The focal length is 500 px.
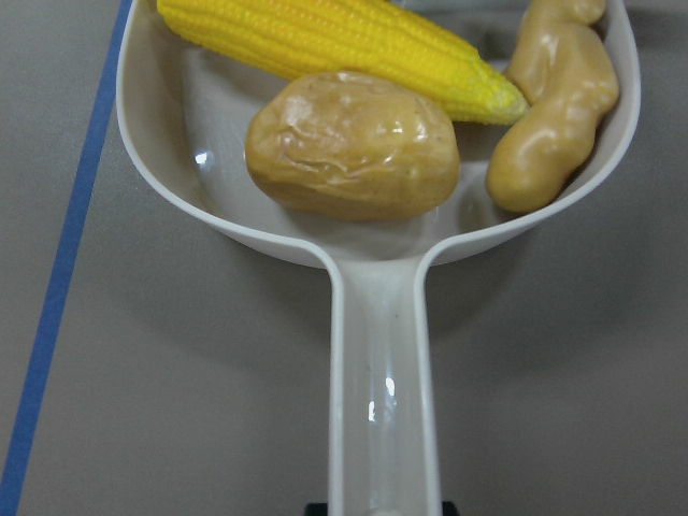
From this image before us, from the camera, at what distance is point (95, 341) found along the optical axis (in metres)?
0.225

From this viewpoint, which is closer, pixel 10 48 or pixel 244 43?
pixel 244 43

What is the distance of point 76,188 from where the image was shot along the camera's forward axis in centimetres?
24.6

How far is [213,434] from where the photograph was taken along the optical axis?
0.213m

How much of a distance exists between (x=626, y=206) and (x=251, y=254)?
17.8 cm

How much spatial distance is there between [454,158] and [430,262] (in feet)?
0.173

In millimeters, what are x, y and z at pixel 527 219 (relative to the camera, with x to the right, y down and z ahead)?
(62, -14, 170)

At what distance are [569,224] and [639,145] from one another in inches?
2.22

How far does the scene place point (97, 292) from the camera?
0.231m

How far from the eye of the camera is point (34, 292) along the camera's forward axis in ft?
0.762

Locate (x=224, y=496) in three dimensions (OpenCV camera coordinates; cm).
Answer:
(-5.0, 9.7, 20.7)

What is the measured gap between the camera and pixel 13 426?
0.217m

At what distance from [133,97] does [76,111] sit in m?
0.061

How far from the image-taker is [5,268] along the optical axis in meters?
0.236

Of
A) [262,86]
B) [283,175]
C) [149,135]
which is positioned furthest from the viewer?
[262,86]

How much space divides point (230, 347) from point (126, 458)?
6.2cm

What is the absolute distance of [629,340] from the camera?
219mm

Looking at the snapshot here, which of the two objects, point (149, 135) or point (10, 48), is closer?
point (149, 135)

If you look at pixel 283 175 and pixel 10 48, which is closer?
pixel 283 175

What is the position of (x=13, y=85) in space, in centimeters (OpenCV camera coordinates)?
(-17.5, -9.3, 26.3)

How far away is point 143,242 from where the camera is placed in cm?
23.7

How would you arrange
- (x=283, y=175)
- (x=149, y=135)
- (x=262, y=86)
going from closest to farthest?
(x=283, y=175) < (x=149, y=135) < (x=262, y=86)

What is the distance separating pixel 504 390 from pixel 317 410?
81 mm
